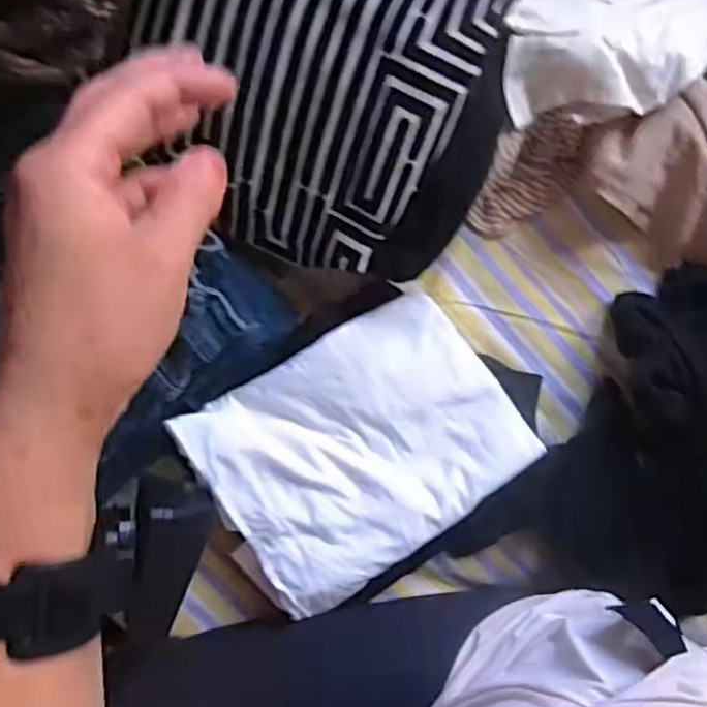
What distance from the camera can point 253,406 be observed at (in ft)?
1.926

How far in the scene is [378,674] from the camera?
2.291 feet

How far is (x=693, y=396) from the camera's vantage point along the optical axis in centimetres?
52.2

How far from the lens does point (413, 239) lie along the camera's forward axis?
1.789 feet

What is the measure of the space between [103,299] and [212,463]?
32.4 cm

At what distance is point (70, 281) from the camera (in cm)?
26.0

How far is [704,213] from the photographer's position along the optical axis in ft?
1.790

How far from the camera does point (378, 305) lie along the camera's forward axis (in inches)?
23.16

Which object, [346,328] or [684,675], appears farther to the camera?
[346,328]

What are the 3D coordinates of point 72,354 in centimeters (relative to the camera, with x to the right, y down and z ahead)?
(-9.1, 0.1, 25.5)

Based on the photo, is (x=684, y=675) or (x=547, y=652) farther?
(x=547, y=652)

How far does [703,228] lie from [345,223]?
11.33 inches

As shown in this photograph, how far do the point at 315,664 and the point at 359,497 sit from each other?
22.1 cm

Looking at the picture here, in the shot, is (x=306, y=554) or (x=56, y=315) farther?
(x=306, y=554)

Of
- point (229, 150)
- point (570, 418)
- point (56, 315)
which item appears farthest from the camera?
point (570, 418)

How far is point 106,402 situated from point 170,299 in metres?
0.043

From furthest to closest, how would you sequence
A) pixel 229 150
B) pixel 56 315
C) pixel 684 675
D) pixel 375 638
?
pixel 375 638 → pixel 229 150 → pixel 684 675 → pixel 56 315

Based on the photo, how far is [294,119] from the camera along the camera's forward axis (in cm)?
51.8

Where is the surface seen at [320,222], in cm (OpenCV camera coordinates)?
(-2.1, -9.5, 54.7)

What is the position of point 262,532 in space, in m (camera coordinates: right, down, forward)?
(-0.070, 0.144, 0.571)

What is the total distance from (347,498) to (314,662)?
0.217 metres

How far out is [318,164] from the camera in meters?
0.525

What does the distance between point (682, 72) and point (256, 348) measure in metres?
0.376
